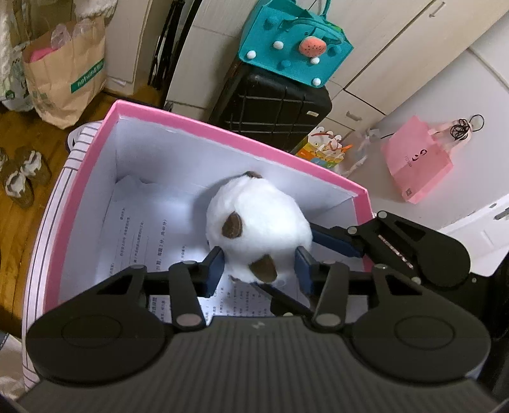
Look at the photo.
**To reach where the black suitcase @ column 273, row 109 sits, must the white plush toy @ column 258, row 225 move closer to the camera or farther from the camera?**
farther

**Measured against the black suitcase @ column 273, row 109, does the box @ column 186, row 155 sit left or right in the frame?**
left

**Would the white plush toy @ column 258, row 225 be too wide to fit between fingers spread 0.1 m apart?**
no

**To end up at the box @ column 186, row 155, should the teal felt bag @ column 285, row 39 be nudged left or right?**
left

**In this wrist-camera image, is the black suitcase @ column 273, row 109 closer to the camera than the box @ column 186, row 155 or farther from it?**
farther

